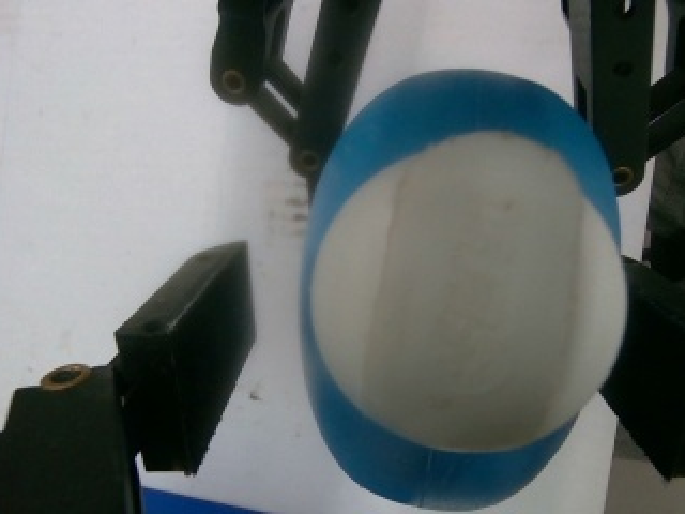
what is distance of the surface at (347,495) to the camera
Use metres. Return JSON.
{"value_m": 0.336}
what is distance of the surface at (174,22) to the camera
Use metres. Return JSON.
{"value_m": 0.349}
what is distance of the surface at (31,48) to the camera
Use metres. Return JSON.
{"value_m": 0.364}
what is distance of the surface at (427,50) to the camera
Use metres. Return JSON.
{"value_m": 0.324}
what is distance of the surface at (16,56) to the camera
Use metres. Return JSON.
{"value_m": 0.366}
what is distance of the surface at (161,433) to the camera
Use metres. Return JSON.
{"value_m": 0.098}
